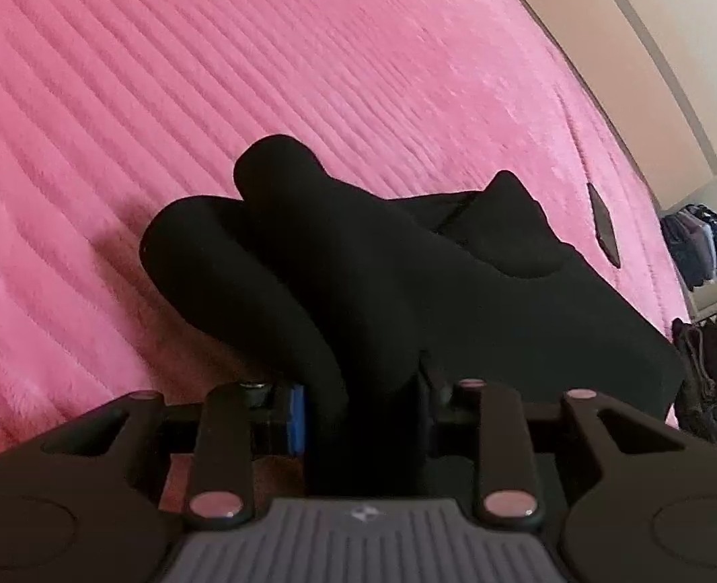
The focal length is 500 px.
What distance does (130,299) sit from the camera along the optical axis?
15.7 centimetres

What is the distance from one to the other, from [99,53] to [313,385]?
17.8 cm

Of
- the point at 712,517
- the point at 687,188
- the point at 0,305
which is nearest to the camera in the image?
the point at 712,517

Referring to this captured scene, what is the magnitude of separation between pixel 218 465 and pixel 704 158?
7.187 ft

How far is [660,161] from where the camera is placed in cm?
170.4

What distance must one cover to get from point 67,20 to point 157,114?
0.068 metres

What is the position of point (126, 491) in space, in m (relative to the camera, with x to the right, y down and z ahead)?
(-0.034, 0.030, 0.064)

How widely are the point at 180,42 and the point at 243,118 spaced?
56mm

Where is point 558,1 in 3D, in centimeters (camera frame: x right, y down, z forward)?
(70.4, -101.1, 144.2)

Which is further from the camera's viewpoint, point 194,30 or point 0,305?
point 194,30

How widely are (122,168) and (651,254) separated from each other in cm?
120.4

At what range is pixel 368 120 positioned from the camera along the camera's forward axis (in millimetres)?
325

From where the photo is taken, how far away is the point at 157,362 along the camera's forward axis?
154 mm

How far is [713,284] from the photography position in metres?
1.989

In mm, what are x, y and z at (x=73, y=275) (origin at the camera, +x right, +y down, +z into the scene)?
(-94, -4, 146)

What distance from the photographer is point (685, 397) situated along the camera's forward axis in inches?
28.34

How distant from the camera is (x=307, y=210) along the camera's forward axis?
13.0 centimetres

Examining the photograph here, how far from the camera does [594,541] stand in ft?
0.176

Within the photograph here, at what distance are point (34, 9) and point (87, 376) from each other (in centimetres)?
16.5

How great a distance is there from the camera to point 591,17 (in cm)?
144.5

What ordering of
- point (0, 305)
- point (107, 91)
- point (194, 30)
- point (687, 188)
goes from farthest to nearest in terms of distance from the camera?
point (687, 188) > point (194, 30) > point (107, 91) > point (0, 305)

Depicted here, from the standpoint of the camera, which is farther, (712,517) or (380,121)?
(380,121)

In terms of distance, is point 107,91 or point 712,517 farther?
point 107,91
